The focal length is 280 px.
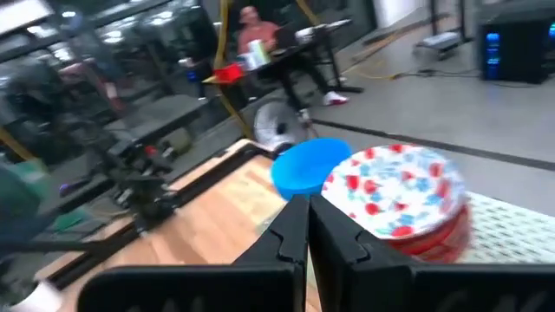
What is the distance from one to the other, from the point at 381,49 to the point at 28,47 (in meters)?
4.247

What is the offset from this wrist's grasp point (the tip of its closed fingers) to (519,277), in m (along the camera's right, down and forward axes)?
(0.019, -0.003, -0.075)

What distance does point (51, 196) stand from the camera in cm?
117.2

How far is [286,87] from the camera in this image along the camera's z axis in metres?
3.244

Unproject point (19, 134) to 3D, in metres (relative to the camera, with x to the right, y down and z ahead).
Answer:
(-2.725, -0.229, 2.892)

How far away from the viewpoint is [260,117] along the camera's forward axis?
98.79 inches

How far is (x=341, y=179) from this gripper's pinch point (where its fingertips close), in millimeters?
192

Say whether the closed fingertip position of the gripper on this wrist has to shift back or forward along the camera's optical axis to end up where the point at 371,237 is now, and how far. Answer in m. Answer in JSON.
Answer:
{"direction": "back", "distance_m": 0.040}

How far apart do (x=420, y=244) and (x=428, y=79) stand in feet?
10.148

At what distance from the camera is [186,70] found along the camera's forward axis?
3.684m

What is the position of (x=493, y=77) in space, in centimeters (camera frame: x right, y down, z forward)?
(181.7, -67.6, 236.9)

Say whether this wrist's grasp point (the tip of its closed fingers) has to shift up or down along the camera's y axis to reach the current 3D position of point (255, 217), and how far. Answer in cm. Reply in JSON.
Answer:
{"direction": "down", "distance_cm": 13.1}

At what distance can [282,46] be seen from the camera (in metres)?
3.175

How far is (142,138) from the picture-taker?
1.199 meters

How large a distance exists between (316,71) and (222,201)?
286.7cm

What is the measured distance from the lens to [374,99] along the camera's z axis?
114.18 inches

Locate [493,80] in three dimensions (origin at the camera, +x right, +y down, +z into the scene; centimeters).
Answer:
(182.1, -65.6, 237.4)

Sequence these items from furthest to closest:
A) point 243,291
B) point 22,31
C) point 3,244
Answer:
point 22,31 > point 3,244 > point 243,291

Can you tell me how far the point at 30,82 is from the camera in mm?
2898

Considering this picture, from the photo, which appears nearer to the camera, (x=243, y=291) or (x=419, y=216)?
(x=243, y=291)

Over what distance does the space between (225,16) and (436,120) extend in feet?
8.662

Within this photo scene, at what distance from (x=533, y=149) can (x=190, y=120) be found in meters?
1.893

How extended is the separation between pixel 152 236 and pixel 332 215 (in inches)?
32.27

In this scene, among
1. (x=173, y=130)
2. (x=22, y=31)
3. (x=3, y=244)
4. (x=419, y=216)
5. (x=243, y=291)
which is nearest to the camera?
(x=243, y=291)

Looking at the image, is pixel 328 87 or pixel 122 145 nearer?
pixel 122 145

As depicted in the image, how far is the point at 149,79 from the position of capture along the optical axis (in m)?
3.498
